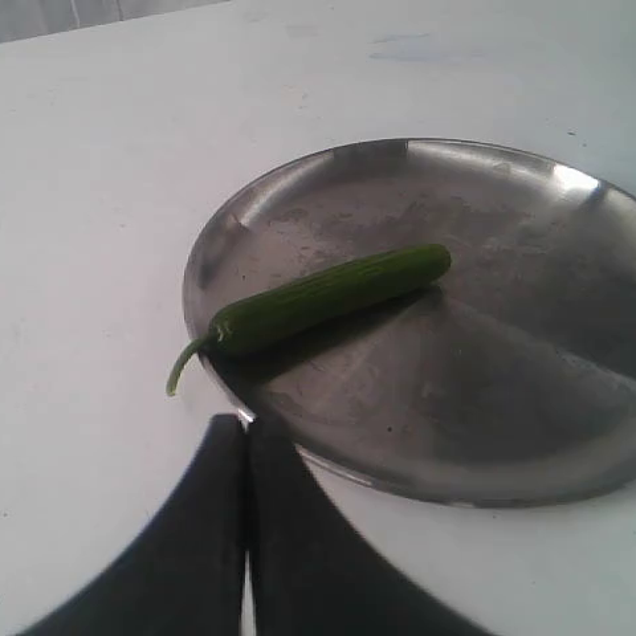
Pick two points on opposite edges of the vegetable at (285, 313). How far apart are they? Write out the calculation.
Actual size ≈ 14.6 cm
Edges: (178, 358), (445, 247)
Size in the image = √((445 − 178)² + (358 − 247)²) = 289 px
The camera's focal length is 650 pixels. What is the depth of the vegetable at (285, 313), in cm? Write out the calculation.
Distance from the camera = focal length × actual size ÷ size in the image = 650 × 14.6 ÷ 289 = 32.8 cm
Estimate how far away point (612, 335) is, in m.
0.297
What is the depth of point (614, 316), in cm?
30.6
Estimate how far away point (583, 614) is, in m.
0.212
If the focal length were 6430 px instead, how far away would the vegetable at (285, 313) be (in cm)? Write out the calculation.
Distance from the camera = focal length × actual size ÷ size in the image = 6430 × 14.6 ÷ 289 = 324.8 cm
